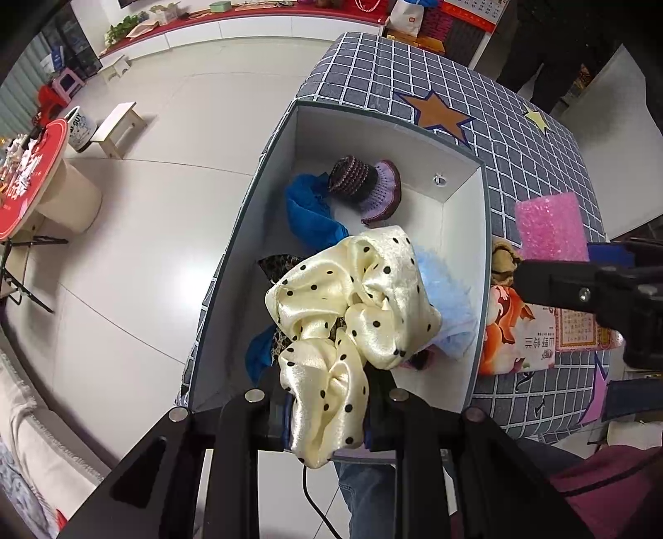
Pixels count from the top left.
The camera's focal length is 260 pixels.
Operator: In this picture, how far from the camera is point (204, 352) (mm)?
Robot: 153 millimeters
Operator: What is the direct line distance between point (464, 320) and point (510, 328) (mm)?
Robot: 82 millimeters
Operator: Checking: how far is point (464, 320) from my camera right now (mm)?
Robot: 174 millimeters
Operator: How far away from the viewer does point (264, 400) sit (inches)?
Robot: 2.9 inches
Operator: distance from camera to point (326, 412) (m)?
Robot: 0.072 meters
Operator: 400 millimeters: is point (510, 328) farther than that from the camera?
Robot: no
